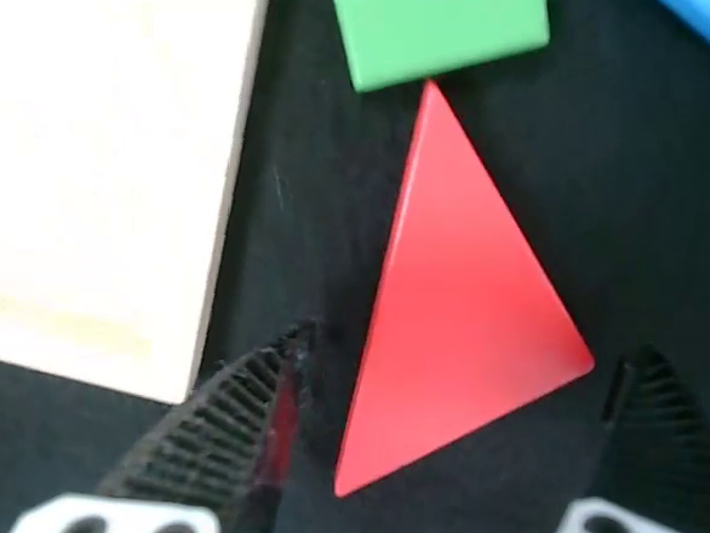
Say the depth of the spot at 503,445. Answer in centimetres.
about 13.6 cm
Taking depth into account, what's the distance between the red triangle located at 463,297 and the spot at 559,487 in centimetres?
about 6.1 cm
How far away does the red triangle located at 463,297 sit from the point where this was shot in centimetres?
about 11.5 cm
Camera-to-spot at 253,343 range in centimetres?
about 12.9 cm
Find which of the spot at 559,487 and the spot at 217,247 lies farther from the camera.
the spot at 559,487
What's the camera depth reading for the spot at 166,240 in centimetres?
about 12.0 cm
